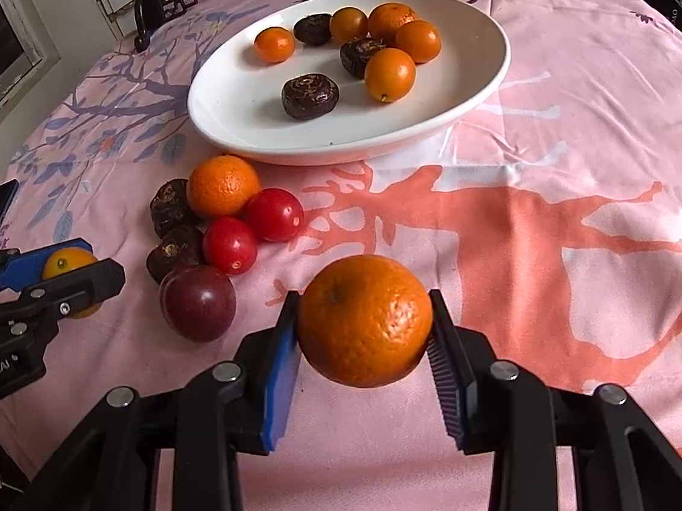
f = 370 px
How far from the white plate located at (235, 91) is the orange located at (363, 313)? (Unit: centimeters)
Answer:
26.8 cm.
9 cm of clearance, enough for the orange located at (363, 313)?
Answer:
Yep.
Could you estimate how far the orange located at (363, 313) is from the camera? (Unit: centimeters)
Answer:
9.4 cm.
